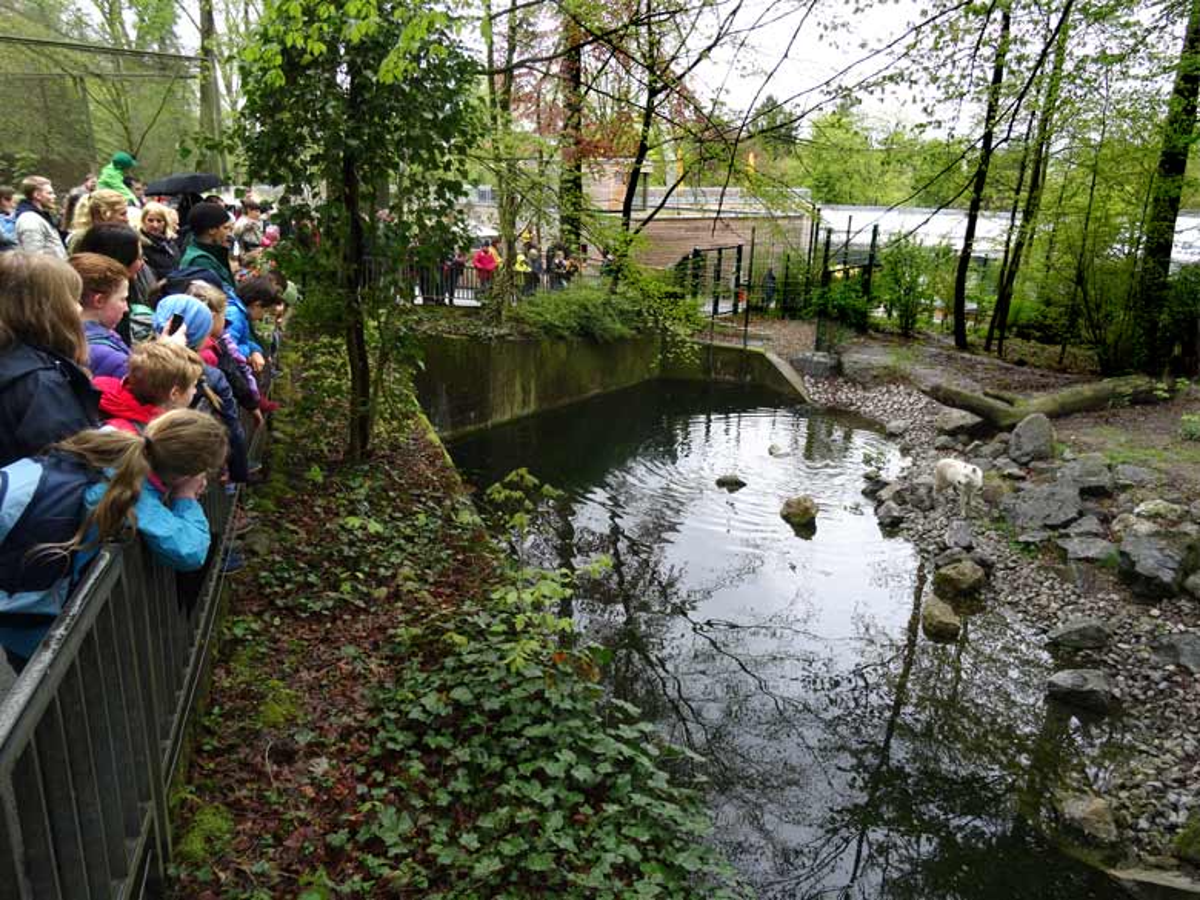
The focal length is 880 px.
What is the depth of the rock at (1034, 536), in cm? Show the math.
Opposite edges: (1016, 536), (1052, 536)
Real size ≈ 34.2 cm
Apparent size = 1052 − 1016 = 36 px
Distance = focal length × real size ÷ apparent size = 880 × 34.2 ÷ 36 = 836.0 cm
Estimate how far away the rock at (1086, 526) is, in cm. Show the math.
Opposite edges: (1066, 529), (1105, 528)
Real size ≈ 37.4 cm
Apparent size = √((1105 − 1066)² + (529 − 528)²) = 39 px
Distance = focal length × real size ÷ apparent size = 880 × 37.4 ÷ 39 = 843.9 cm
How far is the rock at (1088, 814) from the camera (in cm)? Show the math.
Opposite edges: (1058, 804), (1118, 830)
Real size ≈ 35.9 cm
Apparent size = √((1118 − 1058)² + (830 − 804)²) = 65 px
Distance = focal length × real size ÷ apparent size = 880 × 35.9 ÷ 65 = 486.0 cm
